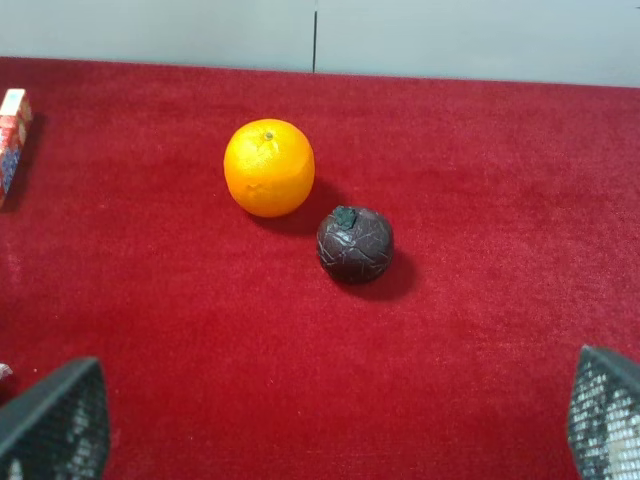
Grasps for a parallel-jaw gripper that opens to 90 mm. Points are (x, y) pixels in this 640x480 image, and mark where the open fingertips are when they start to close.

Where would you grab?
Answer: [[214, 168], [326, 169]]

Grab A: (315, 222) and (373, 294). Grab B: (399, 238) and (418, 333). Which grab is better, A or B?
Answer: A

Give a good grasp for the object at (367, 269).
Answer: [[301, 245], [405, 262]]

